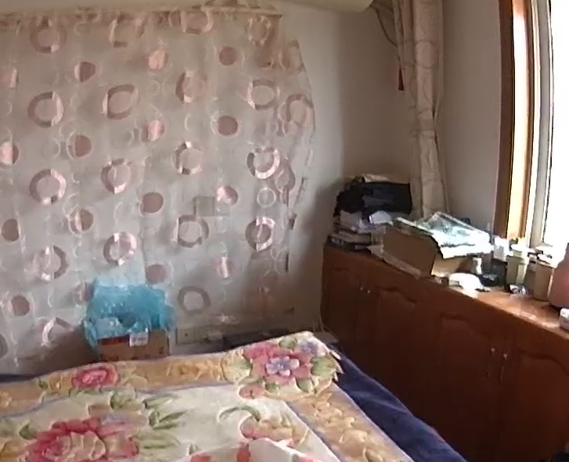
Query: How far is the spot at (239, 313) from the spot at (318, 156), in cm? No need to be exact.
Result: roughly 85 centimeters
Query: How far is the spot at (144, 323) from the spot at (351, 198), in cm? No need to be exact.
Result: roughly 112 centimeters
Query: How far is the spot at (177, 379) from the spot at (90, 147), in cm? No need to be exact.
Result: roughly 109 centimeters
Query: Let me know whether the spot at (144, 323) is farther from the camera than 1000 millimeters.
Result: Yep
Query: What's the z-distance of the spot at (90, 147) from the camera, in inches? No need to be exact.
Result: Somewhere near 74 inches.
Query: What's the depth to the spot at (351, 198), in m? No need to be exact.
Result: 2.32 meters from the camera.
